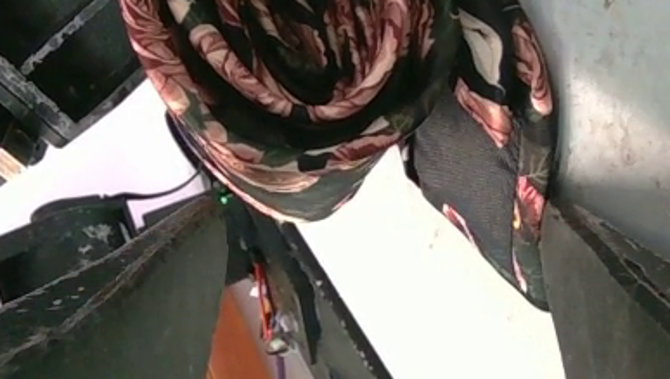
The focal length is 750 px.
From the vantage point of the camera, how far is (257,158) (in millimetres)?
140

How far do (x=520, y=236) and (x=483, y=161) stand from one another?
17 millimetres

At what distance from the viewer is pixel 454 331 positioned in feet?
0.77

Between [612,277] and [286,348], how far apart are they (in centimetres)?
41.3

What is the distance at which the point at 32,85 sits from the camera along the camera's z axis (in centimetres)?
20.1

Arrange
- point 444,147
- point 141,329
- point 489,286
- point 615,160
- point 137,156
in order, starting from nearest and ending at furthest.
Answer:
point 141,329
point 615,160
point 444,147
point 489,286
point 137,156

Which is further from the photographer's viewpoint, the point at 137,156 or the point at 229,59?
the point at 137,156

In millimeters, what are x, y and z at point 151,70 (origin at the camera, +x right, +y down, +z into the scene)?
(-33, -22, 137)

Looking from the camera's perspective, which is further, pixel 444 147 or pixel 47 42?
pixel 47 42

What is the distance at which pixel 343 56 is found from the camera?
16.2 cm

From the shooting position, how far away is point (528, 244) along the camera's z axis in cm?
15.1

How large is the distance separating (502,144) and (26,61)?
0.431ft

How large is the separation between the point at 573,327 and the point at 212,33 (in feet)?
0.27

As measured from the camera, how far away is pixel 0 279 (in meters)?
0.43

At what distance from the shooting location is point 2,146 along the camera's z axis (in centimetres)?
20.1

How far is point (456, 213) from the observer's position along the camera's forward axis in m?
0.18

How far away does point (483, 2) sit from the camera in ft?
0.43

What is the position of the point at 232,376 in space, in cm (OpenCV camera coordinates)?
(-7.9, 14.7, 61.2)

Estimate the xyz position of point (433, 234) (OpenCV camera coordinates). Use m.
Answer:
(0.029, 0.013, 0.220)

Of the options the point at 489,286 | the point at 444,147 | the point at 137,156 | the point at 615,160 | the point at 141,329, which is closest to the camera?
the point at 141,329

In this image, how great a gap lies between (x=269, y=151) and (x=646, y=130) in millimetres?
66

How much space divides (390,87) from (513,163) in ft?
0.09

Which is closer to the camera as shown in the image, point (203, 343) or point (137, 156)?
point (203, 343)
